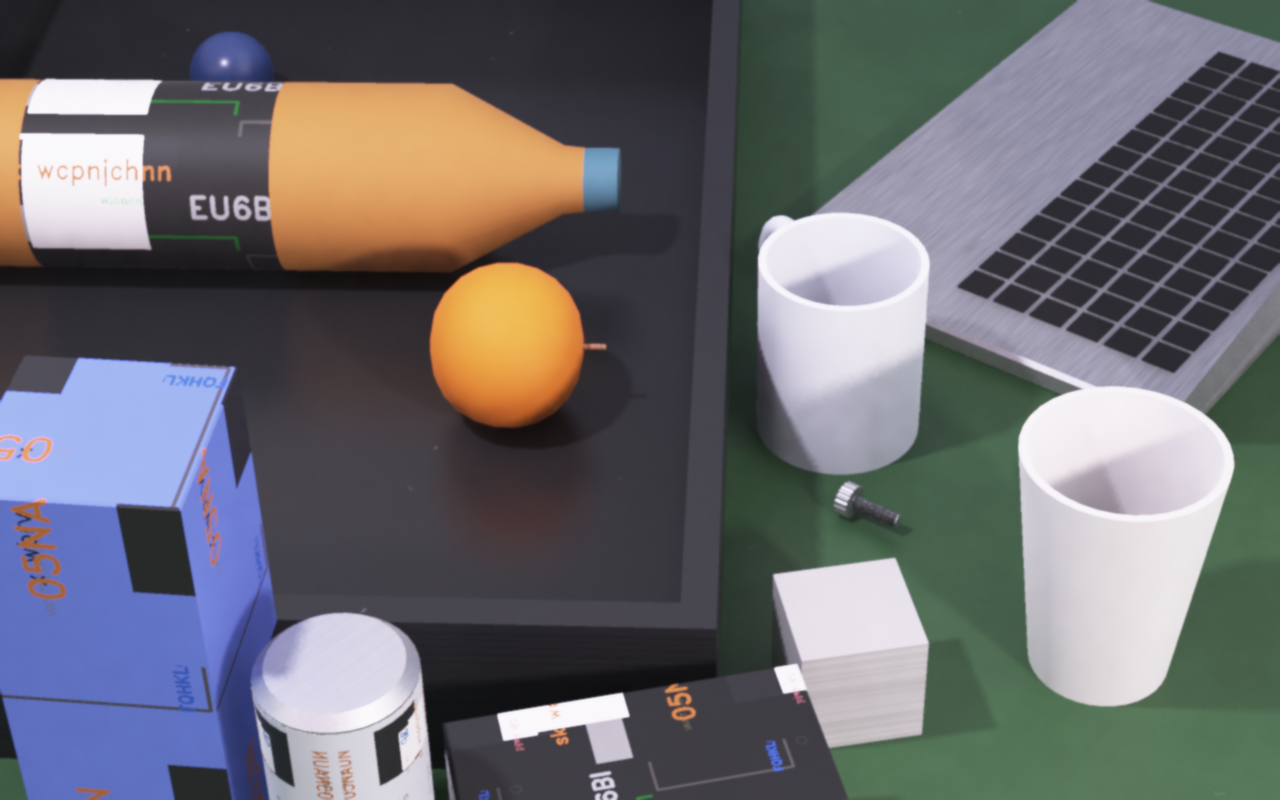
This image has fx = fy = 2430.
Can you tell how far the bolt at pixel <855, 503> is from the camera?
39.7in
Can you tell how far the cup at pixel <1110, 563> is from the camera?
34.3in
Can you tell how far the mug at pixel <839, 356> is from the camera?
39.3in
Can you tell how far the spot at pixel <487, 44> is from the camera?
52.2in
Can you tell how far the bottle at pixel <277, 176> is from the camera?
43.3in
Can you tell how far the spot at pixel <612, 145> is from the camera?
48.9in
